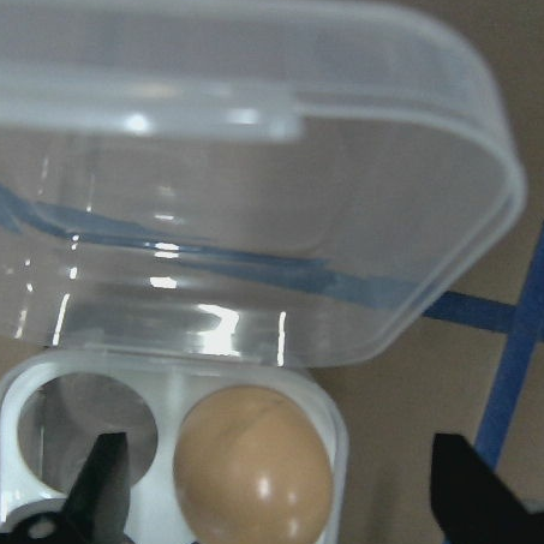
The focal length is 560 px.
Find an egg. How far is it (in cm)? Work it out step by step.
Position in the image: (252, 470)
Edge pixels: (173, 473), (332, 473)
Size in the image = 332 − 173 = 159 px
Actual size ≈ 4.0 cm
Depth = focal length × actual size ÷ size in the image = 560 × 4.0 ÷ 159 = 14.1 cm
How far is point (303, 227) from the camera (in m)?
0.176
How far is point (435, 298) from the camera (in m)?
0.183
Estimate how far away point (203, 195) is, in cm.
17.5
